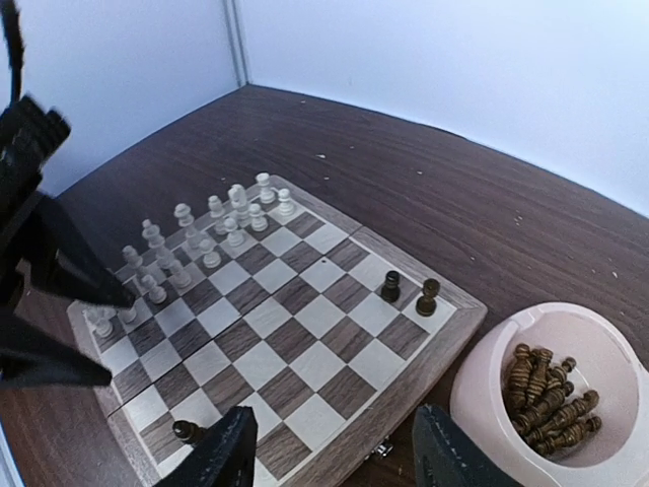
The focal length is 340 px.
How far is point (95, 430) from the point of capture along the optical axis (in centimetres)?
21.6

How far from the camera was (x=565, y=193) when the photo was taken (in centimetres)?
40.0

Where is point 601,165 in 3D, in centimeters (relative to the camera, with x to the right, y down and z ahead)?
(40.9, -11.2, 39.6)

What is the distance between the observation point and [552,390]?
0.209 metres

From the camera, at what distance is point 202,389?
225 millimetres

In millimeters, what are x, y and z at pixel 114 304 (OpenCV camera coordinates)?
(-130, 39, 177)

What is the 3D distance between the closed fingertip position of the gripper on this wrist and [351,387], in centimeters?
14.1

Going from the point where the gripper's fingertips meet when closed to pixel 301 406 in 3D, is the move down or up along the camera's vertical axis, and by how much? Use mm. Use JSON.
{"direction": "down", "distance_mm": 58}

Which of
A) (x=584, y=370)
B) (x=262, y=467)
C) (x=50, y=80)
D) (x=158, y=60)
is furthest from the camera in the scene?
(x=158, y=60)

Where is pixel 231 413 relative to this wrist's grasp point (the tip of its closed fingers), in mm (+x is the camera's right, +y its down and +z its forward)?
(-29, -7, -7)

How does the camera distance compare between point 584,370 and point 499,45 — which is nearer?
point 584,370

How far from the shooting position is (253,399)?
0.220 m

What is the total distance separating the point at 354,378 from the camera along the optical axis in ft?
0.751

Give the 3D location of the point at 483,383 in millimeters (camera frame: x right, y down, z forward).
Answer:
(100, 93, 196)

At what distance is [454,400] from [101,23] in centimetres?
75.9

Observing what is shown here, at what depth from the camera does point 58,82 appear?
434 millimetres

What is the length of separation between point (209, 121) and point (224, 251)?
0.388 meters

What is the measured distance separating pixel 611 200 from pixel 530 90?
0.204m

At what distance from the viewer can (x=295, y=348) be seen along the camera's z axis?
0.248m

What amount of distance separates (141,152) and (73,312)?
0.364 metres

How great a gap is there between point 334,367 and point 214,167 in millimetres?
358

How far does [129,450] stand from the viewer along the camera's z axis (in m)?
0.187

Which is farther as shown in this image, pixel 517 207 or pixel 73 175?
pixel 73 175

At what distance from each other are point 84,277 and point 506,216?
41.3 centimetres

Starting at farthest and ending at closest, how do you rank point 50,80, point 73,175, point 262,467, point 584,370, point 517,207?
point 73,175 → point 50,80 → point 517,207 → point 584,370 → point 262,467

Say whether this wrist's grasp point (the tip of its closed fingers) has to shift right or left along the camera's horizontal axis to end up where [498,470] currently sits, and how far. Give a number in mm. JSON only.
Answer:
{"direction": "right", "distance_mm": 34}
